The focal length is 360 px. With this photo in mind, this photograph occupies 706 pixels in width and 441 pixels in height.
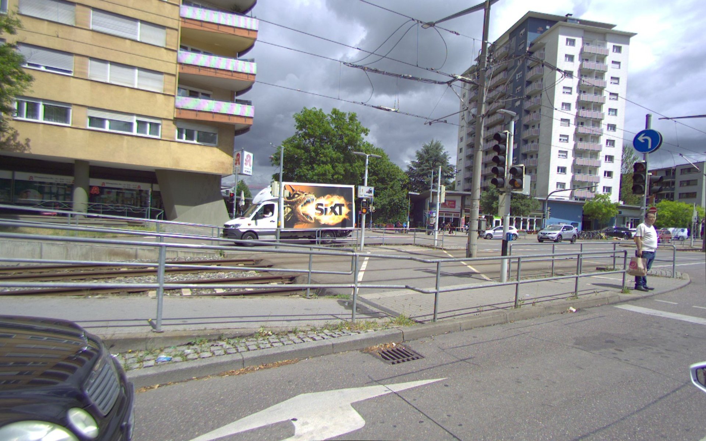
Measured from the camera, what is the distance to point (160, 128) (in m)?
22.9

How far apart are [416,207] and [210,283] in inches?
2359

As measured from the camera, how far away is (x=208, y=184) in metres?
25.4

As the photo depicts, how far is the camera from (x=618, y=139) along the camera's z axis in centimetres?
6710

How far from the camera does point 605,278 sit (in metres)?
9.45

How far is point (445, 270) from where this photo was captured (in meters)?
10.1

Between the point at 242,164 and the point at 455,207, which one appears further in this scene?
the point at 455,207

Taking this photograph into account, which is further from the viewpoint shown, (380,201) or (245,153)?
(380,201)

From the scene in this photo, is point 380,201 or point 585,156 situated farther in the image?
point 585,156

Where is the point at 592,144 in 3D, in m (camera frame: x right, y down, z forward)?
(42.85, -13.64, 65.59)

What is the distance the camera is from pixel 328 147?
3086cm

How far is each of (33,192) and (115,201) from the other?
14.4 feet

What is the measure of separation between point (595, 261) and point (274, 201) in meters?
14.3

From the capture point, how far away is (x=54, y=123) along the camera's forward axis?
2050 centimetres

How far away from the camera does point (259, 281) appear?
898 centimetres

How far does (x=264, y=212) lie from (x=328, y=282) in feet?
35.4

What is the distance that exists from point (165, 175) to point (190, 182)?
1556 millimetres

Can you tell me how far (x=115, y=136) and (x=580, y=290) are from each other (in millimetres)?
24698

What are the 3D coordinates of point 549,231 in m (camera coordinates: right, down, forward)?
(17.59, 0.72, 32.78)

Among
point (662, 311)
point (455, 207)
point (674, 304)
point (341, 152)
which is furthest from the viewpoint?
point (455, 207)

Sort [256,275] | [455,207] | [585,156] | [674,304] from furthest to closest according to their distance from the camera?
1. [585,156]
2. [455,207]
3. [256,275]
4. [674,304]

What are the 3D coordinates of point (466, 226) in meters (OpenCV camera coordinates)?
(4.25, 0.11, 13.86)

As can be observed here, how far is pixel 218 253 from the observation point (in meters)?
13.1
